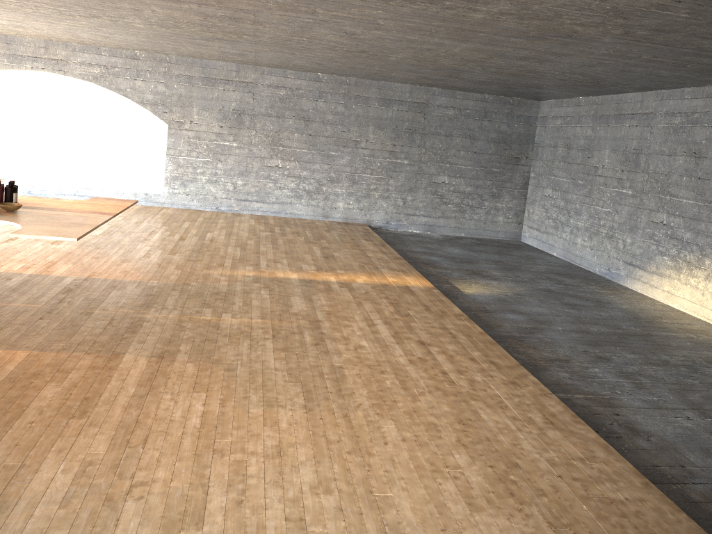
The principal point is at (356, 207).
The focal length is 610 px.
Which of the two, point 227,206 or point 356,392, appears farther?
point 227,206

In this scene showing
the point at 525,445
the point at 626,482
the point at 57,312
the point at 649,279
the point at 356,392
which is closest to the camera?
the point at 626,482

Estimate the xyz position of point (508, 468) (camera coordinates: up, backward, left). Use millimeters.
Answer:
(-1269, -2984, -742)

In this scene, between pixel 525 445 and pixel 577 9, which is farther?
pixel 577 9

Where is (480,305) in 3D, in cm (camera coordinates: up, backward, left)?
(-102, -637, -129)

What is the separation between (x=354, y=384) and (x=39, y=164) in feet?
28.0

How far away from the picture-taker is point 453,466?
9.67 feet

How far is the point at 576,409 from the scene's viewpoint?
3.98 meters

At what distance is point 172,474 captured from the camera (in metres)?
2.63

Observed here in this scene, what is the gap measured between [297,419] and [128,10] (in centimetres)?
464

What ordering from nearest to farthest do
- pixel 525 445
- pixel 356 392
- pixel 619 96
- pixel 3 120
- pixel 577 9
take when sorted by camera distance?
pixel 525 445
pixel 356 392
pixel 577 9
pixel 619 96
pixel 3 120

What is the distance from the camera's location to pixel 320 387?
3.69m

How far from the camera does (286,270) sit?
6685mm

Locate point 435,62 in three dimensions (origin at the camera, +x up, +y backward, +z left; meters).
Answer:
(1.77, -7.47, -0.97)

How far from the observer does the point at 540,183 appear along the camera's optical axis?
10885mm

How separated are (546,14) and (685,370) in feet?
10.1

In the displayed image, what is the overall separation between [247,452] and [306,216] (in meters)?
7.96

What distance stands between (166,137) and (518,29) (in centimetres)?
720

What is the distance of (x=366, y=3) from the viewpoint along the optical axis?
15.2 ft

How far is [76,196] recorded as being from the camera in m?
10.1

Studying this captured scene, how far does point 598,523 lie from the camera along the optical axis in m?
2.60

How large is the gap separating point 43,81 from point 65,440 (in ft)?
29.0

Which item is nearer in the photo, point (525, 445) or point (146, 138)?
point (525, 445)
